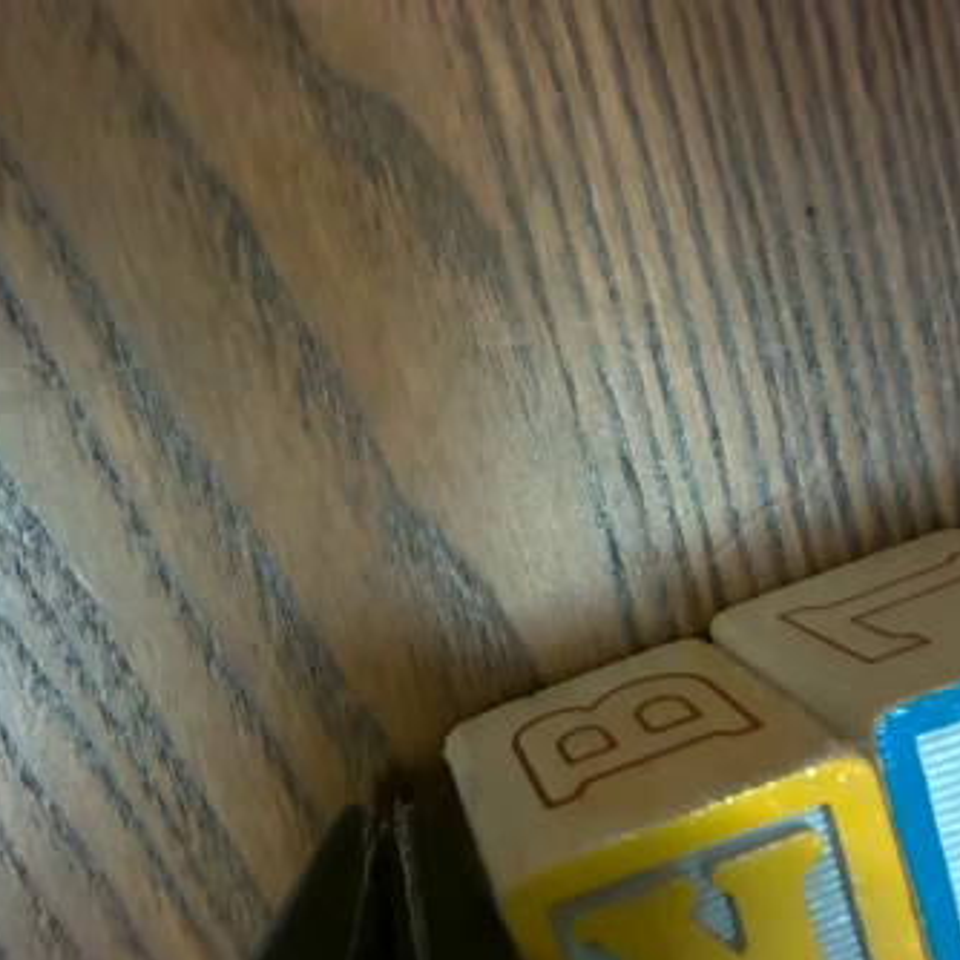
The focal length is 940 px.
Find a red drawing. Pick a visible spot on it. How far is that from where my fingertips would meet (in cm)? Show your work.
Where the fingertips would meet: pixel (381, 855), depth ≈ 9.5 cm
Red drawing: pixel (662, 714), depth ≈ 8.5 cm
Forward = object depth − fingertip depth = 8.5 − 9.5 = -1.0 cm
Right of the fingertips ≈ 2.6 cm
Down from the fingertips ≈ -1.7 cm
Distance = √(forward² + right² + down²) = √((-1.0)² + 2.6² + (-1.7)²) = 3.3 cm
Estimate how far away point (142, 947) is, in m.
0.101
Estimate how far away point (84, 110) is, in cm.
8.9
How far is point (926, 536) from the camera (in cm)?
9.6
